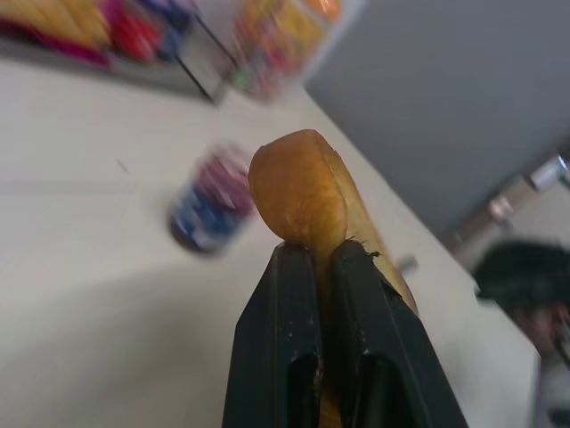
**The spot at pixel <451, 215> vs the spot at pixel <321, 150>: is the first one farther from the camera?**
Yep

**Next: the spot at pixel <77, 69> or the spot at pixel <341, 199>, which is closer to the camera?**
The spot at pixel <341, 199>

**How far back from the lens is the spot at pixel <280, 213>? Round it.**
0.09 meters

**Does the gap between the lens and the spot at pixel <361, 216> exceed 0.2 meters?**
Nope

